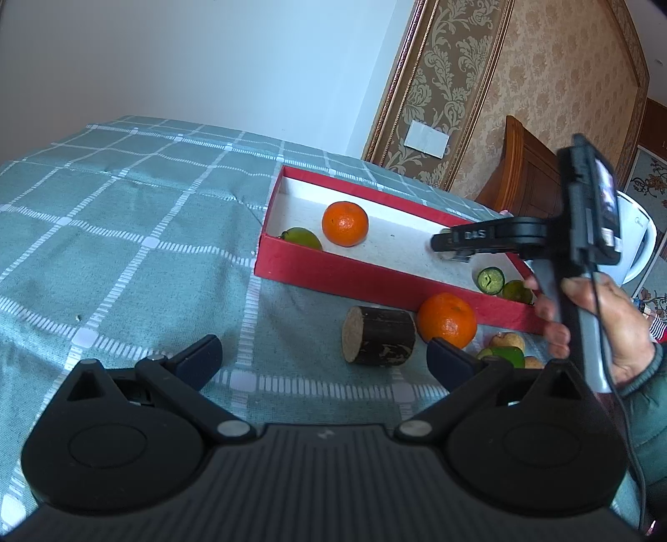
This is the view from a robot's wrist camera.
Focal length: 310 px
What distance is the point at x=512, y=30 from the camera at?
Approx. 80.2 cm.
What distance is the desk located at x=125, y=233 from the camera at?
Approx. 21.0 cm.
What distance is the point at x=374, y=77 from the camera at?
Approx. 81.3 cm.
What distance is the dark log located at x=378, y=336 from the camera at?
Approx. 16.3 cm.
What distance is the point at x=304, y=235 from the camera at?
Approx. 22.3 cm.
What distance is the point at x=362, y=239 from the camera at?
Approx. 29.2 cm.
